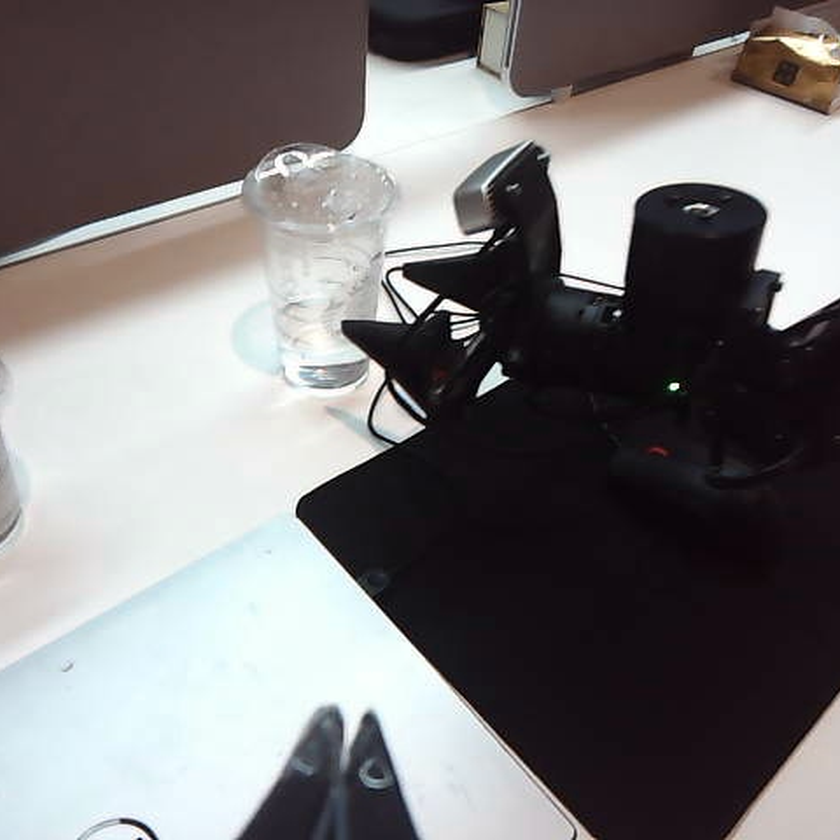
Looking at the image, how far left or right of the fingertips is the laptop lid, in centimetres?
left: 11.5 cm
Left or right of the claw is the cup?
left
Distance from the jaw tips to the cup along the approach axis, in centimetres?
40.0 cm
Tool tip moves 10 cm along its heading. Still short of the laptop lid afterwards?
yes
